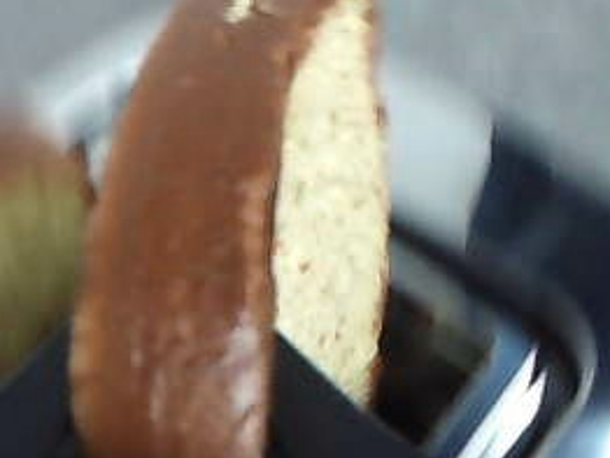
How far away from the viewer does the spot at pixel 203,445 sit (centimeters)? ~8.7 centimeters
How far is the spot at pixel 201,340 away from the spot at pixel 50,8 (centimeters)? ~50.0 centimeters
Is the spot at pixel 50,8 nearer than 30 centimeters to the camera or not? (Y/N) N
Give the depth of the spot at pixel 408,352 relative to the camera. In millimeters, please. ~211 millimeters
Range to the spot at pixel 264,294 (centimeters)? ~9.1 centimeters
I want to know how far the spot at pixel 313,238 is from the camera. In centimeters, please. ~16.4 centimeters
